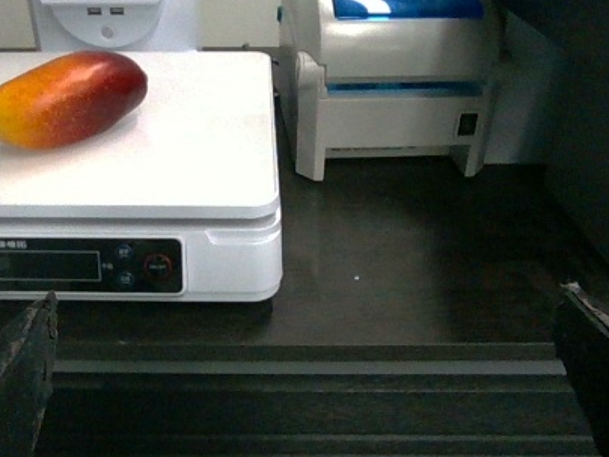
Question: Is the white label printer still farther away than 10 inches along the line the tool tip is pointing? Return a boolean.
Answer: True

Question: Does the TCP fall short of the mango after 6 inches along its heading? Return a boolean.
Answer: True

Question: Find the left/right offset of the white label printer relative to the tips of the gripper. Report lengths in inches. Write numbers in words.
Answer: Right four inches.

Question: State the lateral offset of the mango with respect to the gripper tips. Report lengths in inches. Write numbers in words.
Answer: Left five inches.

